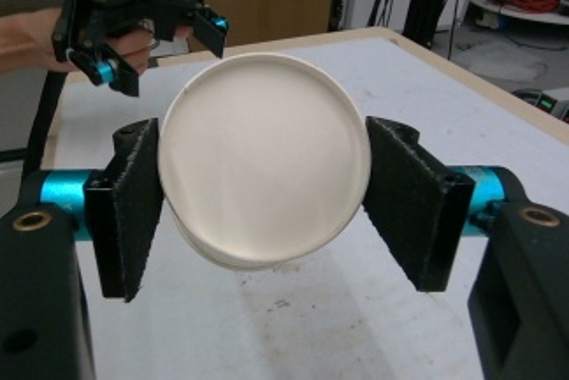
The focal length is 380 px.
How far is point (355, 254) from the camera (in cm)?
28.6
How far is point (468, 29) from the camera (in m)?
2.442
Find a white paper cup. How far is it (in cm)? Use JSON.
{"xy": [266, 155], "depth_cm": 10.1}
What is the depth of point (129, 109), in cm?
47.6
